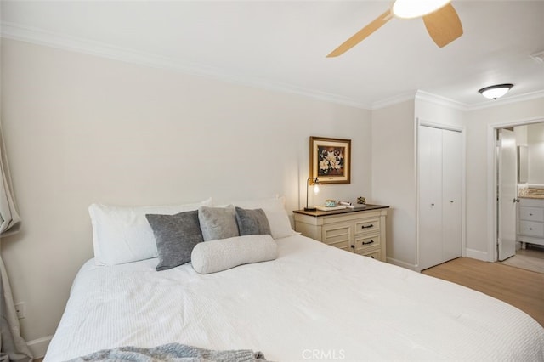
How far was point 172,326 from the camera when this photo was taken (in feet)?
3.57

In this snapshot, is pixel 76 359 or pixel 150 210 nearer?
pixel 76 359

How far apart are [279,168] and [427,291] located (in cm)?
201

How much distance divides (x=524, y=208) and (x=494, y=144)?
1698mm

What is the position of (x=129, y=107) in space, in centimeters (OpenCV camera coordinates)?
(-122, -63, 224)

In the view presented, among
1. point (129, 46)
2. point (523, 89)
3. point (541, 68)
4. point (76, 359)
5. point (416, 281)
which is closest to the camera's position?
point (76, 359)

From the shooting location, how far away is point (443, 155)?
378 cm

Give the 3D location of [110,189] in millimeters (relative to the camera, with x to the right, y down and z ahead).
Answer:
(-1336, 67, 2174)

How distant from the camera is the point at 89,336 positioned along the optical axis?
1.02m

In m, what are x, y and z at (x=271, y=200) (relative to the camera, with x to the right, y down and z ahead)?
(0.00, 0.21, 2.71)

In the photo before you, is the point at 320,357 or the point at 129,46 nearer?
the point at 320,357

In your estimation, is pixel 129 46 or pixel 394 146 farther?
pixel 394 146

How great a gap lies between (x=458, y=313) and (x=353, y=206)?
2.23 metres

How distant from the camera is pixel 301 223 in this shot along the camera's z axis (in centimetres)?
306

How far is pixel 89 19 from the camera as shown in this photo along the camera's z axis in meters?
1.80

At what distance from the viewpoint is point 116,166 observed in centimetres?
220

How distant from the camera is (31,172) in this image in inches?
75.5

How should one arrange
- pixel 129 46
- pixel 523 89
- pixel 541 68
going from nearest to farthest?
pixel 129 46 < pixel 541 68 < pixel 523 89

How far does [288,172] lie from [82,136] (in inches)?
80.2

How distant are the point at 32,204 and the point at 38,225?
0.53 ft

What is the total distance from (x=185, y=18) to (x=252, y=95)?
3.85 ft

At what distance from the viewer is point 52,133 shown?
1978mm

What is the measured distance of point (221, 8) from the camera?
1.67 meters
